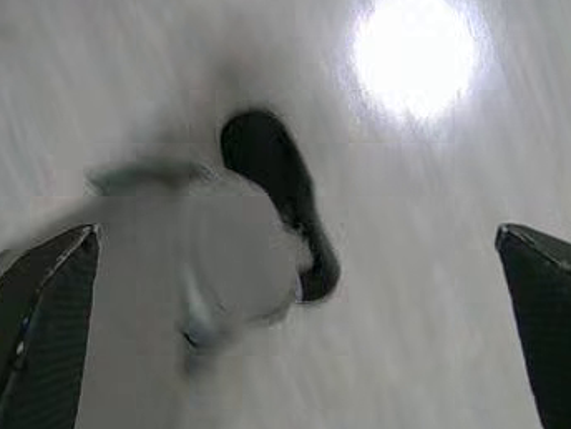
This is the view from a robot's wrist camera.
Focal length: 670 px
Tell me how far into the scene point (190,137) sits, measured from the camera. Tell me briefly.
Answer: About 64.5 cm from the camera.
What distance is point (490,128) from the camera at? Tell me briefly.
Answer: 64.1 cm, roughly.
Depth-wise, how much farther is point (341,14) than point (40,403)? Answer in a sentence.
Answer: The gap is 53.9 cm.
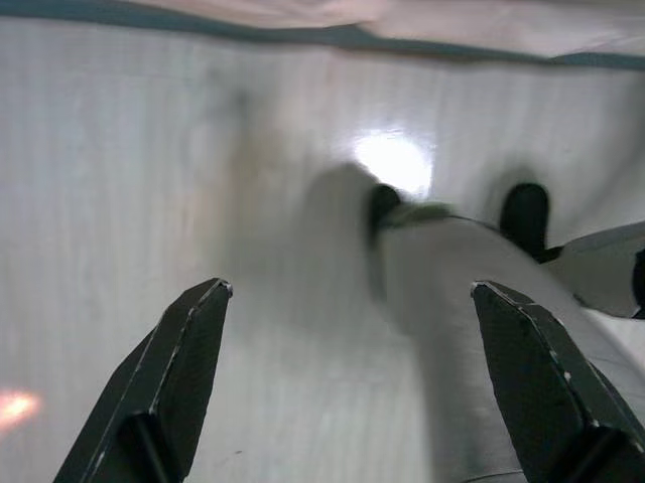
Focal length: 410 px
Tell me how far into the scene point (521,460) sits, measured from the camera. Tell me briefly.
Answer: About 8.7 cm from the camera.
What distance is point (505,294) from the camera at? Tell me briefly.
Answer: 9.7 cm, roughly.
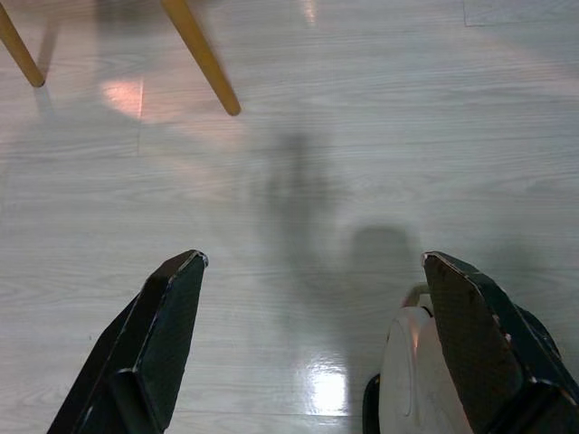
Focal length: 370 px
Tell me how far into the scene point (526,132) sits, measured from the camera. Tell me briefly.
Answer: About 51.2 cm from the camera.
What distance is point (131,414) from the camera at? Tell me briefly.
Answer: 6.9 cm, roughly.
